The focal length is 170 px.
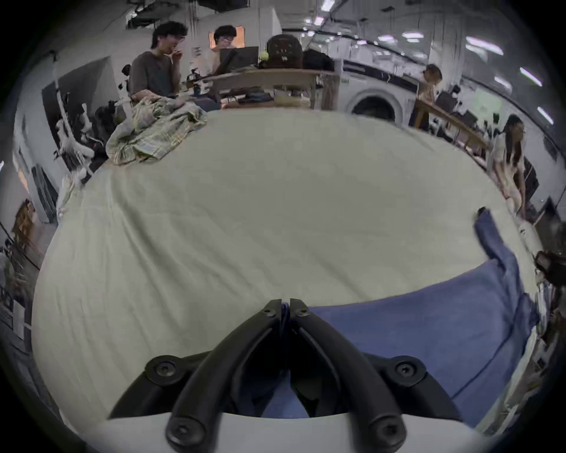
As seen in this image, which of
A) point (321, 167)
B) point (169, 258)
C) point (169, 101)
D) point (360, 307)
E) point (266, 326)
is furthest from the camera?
point (169, 101)

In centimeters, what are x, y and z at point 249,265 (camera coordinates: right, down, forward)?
(-3.6, 4.0, 17.1)

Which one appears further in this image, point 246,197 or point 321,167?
point 321,167

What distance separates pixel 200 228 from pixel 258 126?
1.139 ft

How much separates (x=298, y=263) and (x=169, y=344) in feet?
0.53

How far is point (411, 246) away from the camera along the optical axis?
0.19m

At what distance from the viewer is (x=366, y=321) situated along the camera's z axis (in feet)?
0.42

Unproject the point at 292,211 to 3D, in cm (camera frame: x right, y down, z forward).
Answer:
(1.1, -2.0, 21.6)

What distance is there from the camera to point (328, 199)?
0.23 meters

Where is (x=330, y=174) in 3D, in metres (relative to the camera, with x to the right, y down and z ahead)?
(0.078, -0.090, 0.268)

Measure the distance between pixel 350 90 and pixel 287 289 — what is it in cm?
109.8

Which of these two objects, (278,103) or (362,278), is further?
(278,103)

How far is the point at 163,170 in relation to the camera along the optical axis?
0.915 ft

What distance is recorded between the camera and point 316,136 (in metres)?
0.37

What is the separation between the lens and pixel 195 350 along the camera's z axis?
11.5cm

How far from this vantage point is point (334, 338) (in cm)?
6.6

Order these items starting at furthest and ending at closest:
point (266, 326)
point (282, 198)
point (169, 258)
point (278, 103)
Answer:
1. point (278, 103)
2. point (282, 198)
3. point (169, 258)
4. point (266, 326)

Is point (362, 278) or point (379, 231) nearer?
point (362, 278)

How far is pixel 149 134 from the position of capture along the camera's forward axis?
313 mm

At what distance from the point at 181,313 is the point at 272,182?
21.0cm

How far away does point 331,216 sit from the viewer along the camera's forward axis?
21.2 centimetres

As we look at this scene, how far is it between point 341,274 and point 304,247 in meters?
0.05

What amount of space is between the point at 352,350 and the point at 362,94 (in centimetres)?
116.9
